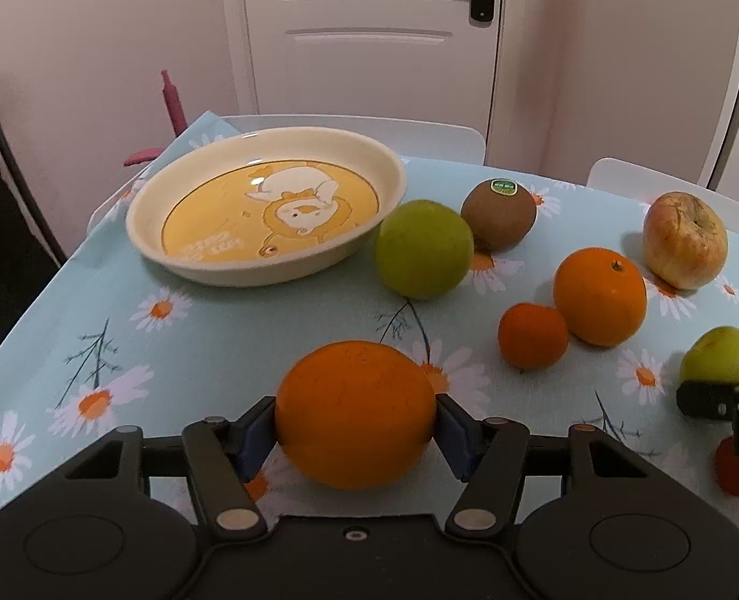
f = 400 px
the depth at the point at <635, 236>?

282 mm

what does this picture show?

a black gripper is holding a round orange fruit above a light blue daisy tablecloth, with other fruit and a cream-rimmed dish with a cartoon animal on it nearby.

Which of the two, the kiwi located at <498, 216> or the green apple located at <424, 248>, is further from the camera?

The kiwi

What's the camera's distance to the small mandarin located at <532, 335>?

175 mm

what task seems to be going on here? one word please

grasping

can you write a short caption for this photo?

a gripper holds an orange fruit over a flowery table with more fruit and a yellow dish.

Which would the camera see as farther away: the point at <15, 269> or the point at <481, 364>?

The point at <15, 269>

